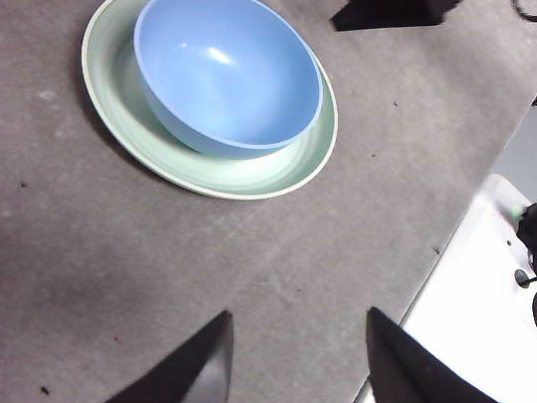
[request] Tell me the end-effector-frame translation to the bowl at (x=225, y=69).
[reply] left 0.065 meters, then up 0.051 meters, then forward 0.299 meters
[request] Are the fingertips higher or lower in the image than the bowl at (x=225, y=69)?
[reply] lower
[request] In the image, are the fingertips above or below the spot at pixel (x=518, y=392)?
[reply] above
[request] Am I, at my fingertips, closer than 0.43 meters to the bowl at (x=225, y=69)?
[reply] yes
